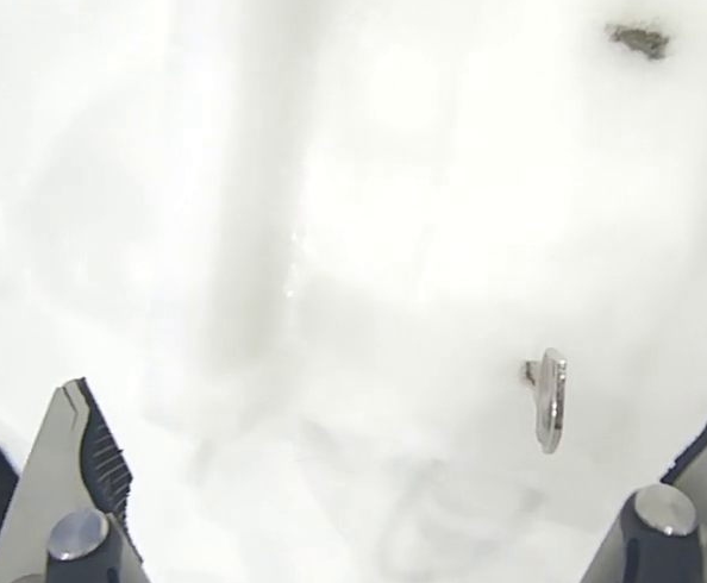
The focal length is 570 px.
> Order pixel (x=671, y=105) and pixel (x=182, y=56) by distance to the camera: which is closest?
A) pixel (x=671, y=105) B) pixel (x=182, y=56)
A)
> Find the depth of pixel (x=387, y=214).
A) 8.6 cm B) 17.2 cm
B)
> Estimate how far from the lens pixel (x=613, y=204) is.
A) 7.3 cm B) 15.1 cm
B)
> Which is nearer in depth, pixel (x=139, y=495) or pixel (x=446, y=568)?
A) pixel (x=446, y=568) B) pixel (x=139, y=495)
A)
> From this vantage point, how far off is pixel (x=299, y=332)?
A) 9.4 cm B) 18.9 cm C) 13.3 cm D) 26.8 cm
B)
> Measure how far pixel (x=387, y=214) and pixel (x=613, y=204) are from each other.
A) 9.3 cm B) 6.4 cm
B)
> Tell me how far it is between pixel (x=182, y=56) and pixel (x=299, y=332).
A) 8.7 cm B) 5.1 cm
A)
